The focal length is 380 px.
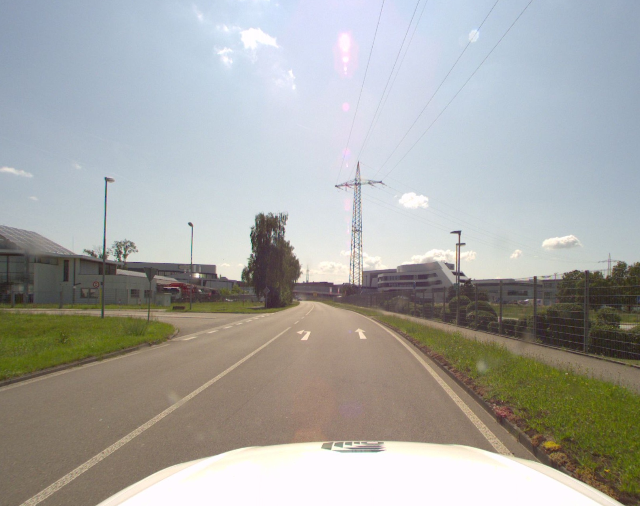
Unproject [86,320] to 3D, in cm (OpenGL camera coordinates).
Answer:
(-1238, -366, -2117)

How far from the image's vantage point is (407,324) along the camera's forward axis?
17.5m

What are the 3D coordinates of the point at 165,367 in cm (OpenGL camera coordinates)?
(-355, -262, -893)

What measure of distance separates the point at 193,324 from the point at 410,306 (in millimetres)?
16925

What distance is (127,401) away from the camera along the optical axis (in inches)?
228

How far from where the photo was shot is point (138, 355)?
11019 mm

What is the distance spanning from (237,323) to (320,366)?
16.9 m

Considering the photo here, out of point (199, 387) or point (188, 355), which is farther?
point (188, 355)

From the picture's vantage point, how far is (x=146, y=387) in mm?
6694

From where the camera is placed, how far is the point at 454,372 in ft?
22.1

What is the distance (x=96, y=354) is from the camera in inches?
399

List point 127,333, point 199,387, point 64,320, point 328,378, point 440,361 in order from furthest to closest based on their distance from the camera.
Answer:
point 64,320 → point 127,333 → point 440,361 → point 328,378 → point 199,387

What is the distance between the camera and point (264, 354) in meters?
10.5

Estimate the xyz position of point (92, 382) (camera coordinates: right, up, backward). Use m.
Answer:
(-4.28, -2.43, -7.36)

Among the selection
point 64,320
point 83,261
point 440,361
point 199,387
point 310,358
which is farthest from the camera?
point 83,261

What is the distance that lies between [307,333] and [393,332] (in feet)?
12.3

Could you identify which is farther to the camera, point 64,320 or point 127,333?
point 64,320

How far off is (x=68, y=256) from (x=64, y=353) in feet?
175

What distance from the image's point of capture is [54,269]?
55715mm

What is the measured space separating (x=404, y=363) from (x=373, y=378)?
5.53 feet

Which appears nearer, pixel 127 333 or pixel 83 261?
pixel 127 333

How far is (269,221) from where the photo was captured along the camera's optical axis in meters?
58.1

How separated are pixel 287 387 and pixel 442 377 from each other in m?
2.88
